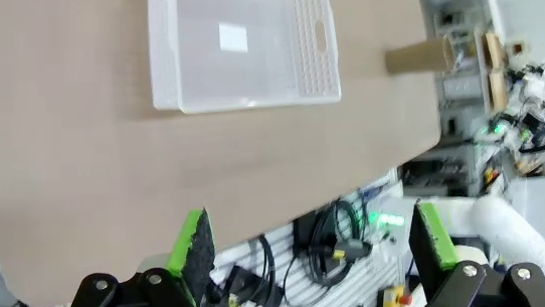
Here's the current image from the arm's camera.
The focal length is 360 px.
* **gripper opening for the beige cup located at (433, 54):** 6.9cm.
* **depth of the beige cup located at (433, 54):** 78.7cm.
